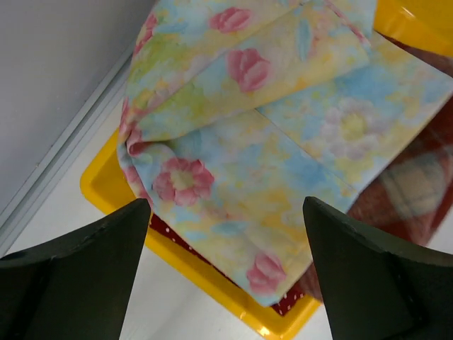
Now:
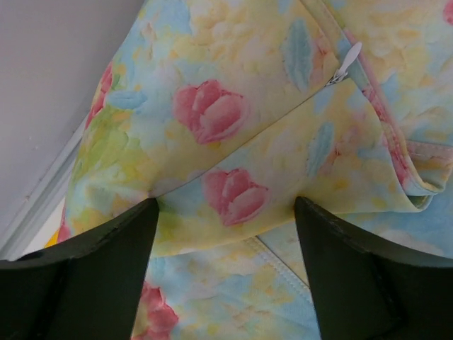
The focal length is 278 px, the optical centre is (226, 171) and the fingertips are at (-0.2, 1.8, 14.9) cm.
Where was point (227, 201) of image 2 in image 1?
[243, 73]
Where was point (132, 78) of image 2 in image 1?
[174, 15]
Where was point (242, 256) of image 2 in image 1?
[254, 130]
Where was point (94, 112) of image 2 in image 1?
[144, 42]
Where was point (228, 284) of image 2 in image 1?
[246, 151]
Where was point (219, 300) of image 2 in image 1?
[241, 164]
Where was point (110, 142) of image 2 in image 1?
[166, 49]
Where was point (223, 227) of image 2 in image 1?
[240, 94]
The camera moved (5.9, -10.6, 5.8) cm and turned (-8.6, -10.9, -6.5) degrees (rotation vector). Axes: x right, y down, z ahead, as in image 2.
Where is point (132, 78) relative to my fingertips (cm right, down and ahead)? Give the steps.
In image 1: (174, 15)
Lens distortion: small
Without the rotation = (174, 15) rotated by (8.6, 10.9, 6.5) degrees = (247, -45)
Shift in y = -45 - 78 = -123 px
Pixels from centre = -45 - 171 = -216 px
Depth = (focal length * move down - pixels from centre * move ahead) / shift = (278 * (-10.6) - (-216) * 5.8) / (-123) = (-2946.8 - (-1252.8)) / (-123) = -1694 / (-123) = 13.8 cm
Right of the camera = (x - centre x) * depth / focal length = (132 - 226) * 13.8 / 278 = -4.7 cm
Down from the camera = (y - centre y) * depth / focal length = (78 - 171) * 13.8 / 278 = -4.6 cm
From the fingertips = (right, down, depth) - fingertips = (-4.7, -4.6, 13.8) - (-0.2, 1.8, 14.9) = (-4.5, -6.4, -1.1) cm
Between the fingers? no
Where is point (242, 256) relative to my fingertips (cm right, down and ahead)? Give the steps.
In image 1: (254, 130)
Lens distortion: small
Without the rotation = (254, 130) rotated by (8.6, 10.9, 6.5) degrees = (318, 90)
Shift in y = 90 - 256 = -166 px
Pixels from centre = 90 - 171 = -81 px
Depth = (focal length * move down - pixels from centre * move ahead) / shift = (278 * (-10.6) - (-81) * 5.8) / (-166) = (-2946.8 - (-469.8)) / (-166) = -2477 / (-166) = 14.9 cm
Right of the camera = (x - centre x) * depth / focal length = (242 - 226) * 14.9 / 278 = 0.9 cm
Down from the camera = (y - centre y) * depth / focal length = (256 - 171) * 14.9 / 278 = 4.6 cm
From the fingertips = (right, down, depth) - fingertips = (0.9, 4.6, 14.9) - (-0.2, 1.8, 14.9) = (1.1, 2.8, 0.0) cm
Between the fingers? maybe
